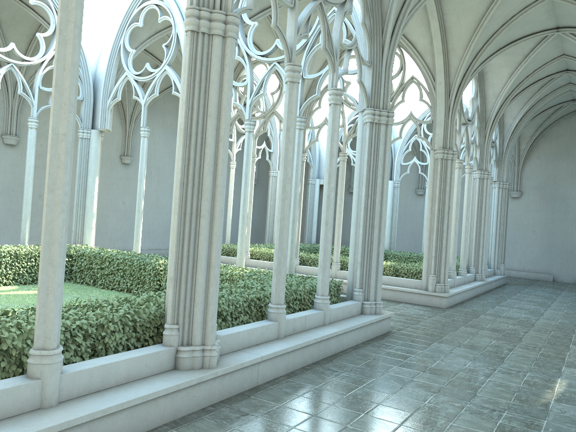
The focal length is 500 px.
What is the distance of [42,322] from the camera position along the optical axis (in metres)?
3.91

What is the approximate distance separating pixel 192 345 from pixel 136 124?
16.5m

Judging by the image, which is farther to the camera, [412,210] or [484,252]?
[412,210]

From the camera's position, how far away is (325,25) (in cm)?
757

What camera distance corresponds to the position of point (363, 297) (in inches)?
354

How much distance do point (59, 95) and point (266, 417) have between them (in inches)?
137

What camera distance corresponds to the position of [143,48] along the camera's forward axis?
13922 mm

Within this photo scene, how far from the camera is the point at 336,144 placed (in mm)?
7829

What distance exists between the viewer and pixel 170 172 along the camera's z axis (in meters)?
22.1

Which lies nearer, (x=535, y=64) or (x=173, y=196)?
(x=173, y=196)

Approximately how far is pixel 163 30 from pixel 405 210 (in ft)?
54.9

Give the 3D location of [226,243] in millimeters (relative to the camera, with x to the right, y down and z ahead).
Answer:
(-2290, 1035, 18549)

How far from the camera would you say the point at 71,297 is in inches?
403

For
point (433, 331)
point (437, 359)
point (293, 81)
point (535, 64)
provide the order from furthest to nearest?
point (535, 64)
point (433, 331)
point (437, 359)
point (293, 81)

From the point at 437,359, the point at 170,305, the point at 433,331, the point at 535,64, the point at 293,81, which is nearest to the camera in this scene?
the point at 170,305

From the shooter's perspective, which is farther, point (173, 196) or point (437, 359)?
point (437, 359)

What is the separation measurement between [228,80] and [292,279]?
4.60 meters

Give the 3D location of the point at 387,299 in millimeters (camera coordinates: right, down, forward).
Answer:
(2689, 2249, 13433)

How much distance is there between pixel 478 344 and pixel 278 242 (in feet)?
14.6

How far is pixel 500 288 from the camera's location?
18319 mm

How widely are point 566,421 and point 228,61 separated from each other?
524 cm

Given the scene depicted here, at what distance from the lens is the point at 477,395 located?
6.00 metres

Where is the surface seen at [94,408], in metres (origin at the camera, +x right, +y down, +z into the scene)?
(-1.53, 1.52, 3.94)
